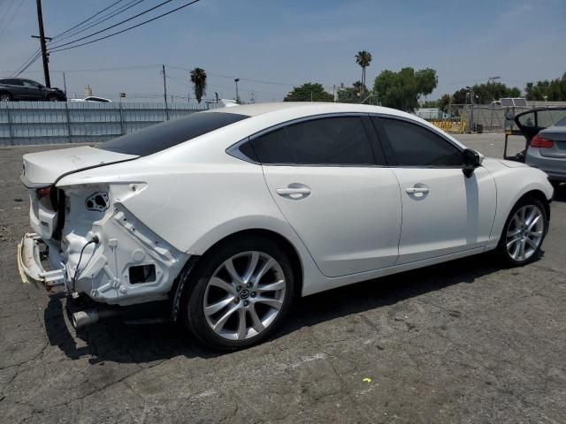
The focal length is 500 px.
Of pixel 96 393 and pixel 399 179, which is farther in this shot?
pixel 399 179

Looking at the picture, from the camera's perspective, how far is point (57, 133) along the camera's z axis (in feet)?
75.7

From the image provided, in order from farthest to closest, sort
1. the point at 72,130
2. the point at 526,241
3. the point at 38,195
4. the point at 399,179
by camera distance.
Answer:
the point at 72,130 → the point at 526,241 → the point at 399,179 → the point at 38,195

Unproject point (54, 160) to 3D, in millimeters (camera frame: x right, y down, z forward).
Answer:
(-1497, -339, 3266)

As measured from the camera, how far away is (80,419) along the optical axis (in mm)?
2555

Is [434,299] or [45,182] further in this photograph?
[434,299]

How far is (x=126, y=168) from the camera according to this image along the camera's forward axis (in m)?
2.84

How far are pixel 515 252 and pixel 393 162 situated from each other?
1.88m

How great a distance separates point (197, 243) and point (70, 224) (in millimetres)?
797

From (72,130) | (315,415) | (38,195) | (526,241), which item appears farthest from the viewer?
(72,130)

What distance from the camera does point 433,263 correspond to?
4.18 m

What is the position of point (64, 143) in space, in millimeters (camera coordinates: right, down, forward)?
(-10180, -3188, 23188)

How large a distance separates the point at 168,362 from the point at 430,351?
1681 millimetres

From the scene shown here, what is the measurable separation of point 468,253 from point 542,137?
4.89 m

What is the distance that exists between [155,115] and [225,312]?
2376 cm

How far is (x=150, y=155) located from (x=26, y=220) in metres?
4.70

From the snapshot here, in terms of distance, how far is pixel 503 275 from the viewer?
15.5 feet

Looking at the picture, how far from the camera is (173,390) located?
9.20 ft

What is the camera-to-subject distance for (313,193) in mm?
3348

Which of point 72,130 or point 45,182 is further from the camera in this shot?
point 72,130

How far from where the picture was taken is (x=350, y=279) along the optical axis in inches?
145

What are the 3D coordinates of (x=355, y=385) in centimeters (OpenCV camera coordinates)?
(41, 100, 286)

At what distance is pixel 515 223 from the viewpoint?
188 inches
